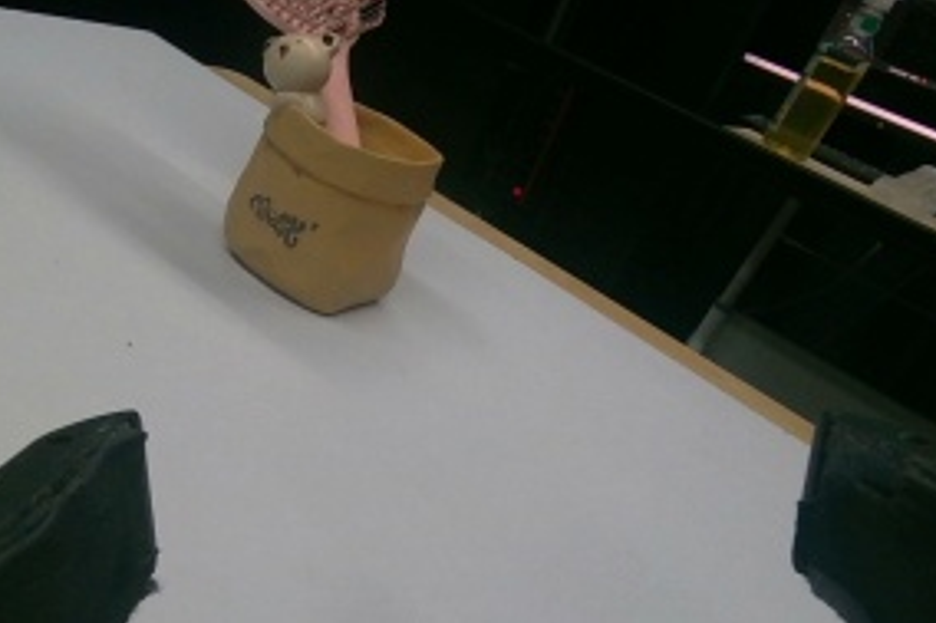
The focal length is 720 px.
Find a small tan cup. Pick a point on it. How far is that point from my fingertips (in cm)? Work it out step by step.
Where the fingertips would meet: at (470, 434), depth ≈ 11.2 cm
Small tan cup: at (324, 206), depth ≈ 29.7 cm
Forward = object depth − fingertip depth = 29.7 − 11.2 = 18.5 cm
Right of the fingertips ≈ -4.6 cm
Down from the fingertips ≈ -8.3 cm
Straight-line distance = √(forward² + right² + down²) = √(18.5² + (-4.6)² + (-8.3)²) = 20.8 cm
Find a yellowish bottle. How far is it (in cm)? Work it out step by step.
Pixel: (838, 64)
Edge pixels: (811, 58), (855, 88)
Apparent size = √((855 − 811)² + (88 − 58)²) = 53 px
Actual size ≈ 8.1 cm
Distance = focal length × actual size ÷ apparent size = 720 × 8.1 ÷ 53 = 110.0 cm
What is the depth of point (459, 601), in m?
0.212
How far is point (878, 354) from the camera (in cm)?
156.4
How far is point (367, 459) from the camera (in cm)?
25.0
